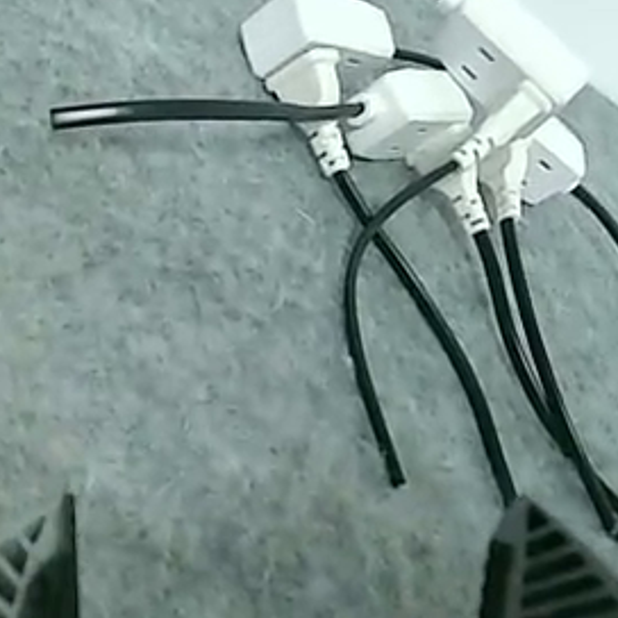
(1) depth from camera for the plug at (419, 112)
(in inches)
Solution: about 13.7 inches
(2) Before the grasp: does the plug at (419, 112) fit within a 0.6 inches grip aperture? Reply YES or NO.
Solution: NO
